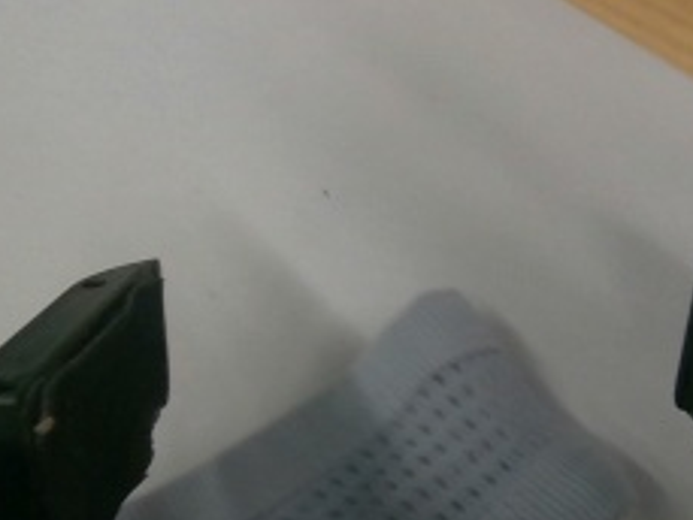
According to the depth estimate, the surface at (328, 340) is 138 millimetres from the camera.
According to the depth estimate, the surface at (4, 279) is 151 millimetres from the camera.
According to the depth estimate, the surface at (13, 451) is 63 millimetres from the camera.
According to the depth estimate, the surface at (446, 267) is 142 millimetres from the camera.
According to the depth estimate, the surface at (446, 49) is 168 millimetres from the camera.
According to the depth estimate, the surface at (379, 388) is 113 millimetres from the camera.
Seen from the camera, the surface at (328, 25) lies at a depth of 175 millimetres.
